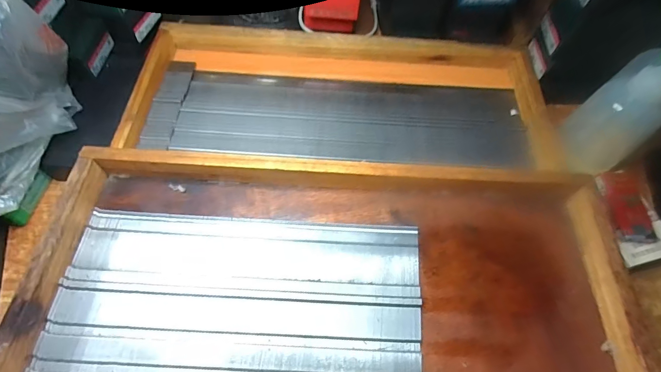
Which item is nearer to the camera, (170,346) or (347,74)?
(170,346)

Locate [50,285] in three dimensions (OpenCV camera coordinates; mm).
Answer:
(-203, 72, 264)

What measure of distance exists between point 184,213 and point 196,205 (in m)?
0.012

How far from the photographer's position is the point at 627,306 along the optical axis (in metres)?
0.257

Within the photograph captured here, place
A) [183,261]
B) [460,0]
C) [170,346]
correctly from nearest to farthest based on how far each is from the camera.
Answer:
[170,346]
[183,261]
[460,0]

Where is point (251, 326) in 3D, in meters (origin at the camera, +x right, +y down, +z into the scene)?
(-0.058, 0.102, 0.265)

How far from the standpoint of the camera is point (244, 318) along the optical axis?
26.7 cm

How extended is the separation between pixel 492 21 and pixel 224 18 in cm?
32.7

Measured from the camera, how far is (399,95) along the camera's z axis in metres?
0.421

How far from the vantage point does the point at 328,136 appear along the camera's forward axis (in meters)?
0.389

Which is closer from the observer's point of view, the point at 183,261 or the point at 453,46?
the point at 183,261

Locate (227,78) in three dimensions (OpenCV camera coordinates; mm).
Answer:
(-120, -125, 425)

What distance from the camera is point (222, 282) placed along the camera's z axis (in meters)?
0.278

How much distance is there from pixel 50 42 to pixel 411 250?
343 mm

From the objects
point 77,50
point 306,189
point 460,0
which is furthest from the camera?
point 460,0

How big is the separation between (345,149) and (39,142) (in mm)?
280

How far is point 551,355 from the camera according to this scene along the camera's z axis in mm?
261

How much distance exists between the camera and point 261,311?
10.62 inches

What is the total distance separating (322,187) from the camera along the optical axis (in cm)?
32.6

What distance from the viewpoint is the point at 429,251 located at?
0.301 metres

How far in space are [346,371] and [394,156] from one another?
208 mm

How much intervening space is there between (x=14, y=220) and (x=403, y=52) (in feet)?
1.394

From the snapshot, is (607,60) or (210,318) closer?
(210,318)
